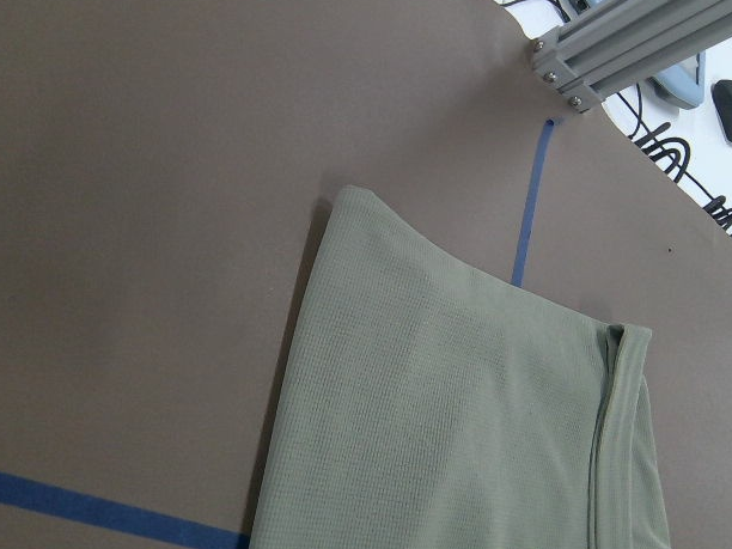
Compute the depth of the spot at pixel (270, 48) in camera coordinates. That's 30.9 cm.
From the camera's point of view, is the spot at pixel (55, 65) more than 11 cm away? yes
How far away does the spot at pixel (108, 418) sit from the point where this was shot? Roughly 22.8 cm from the viewpoint.
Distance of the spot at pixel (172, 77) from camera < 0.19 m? no
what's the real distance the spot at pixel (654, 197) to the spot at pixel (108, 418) Looks like 49.5 cm.
